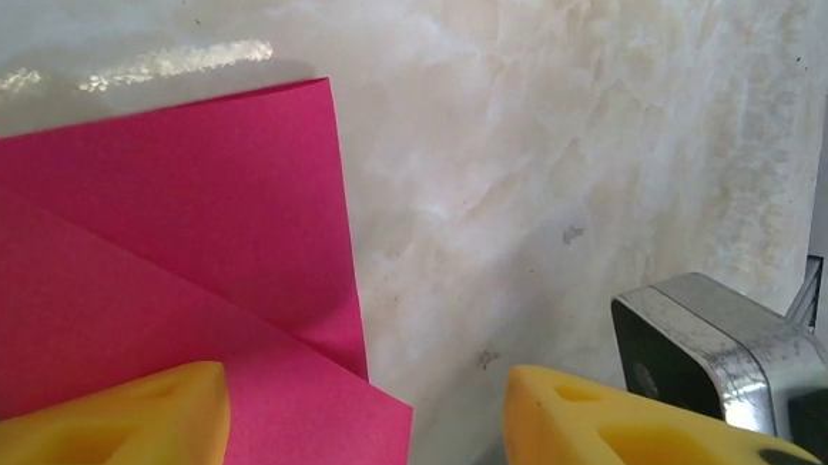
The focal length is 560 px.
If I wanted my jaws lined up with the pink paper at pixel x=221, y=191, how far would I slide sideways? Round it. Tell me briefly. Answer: Estimate: 0.02 metres left.
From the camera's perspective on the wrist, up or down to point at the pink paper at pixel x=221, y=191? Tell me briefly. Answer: Up, in its own frame.
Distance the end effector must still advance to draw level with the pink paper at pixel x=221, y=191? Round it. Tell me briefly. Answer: Estimated 0.01 metres.
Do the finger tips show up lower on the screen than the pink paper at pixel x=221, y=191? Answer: Yes.
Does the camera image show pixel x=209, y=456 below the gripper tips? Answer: Yes.
